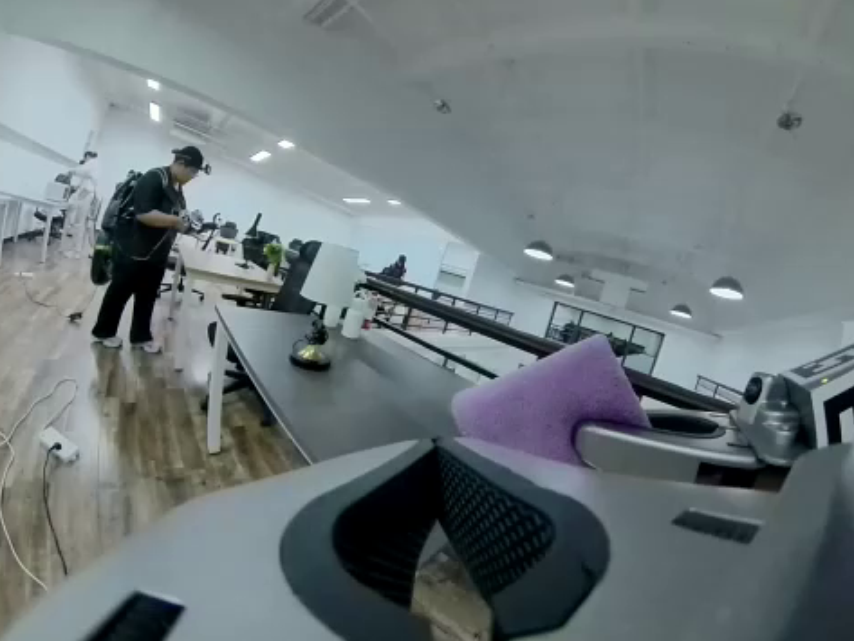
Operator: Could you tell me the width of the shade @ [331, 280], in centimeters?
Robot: approximately 13 cm
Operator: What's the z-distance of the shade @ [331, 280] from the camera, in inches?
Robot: approximately 29 in
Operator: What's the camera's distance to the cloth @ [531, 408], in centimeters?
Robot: approximately 16 cm
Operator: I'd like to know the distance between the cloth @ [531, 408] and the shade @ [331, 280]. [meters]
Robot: approximately 0.68 m
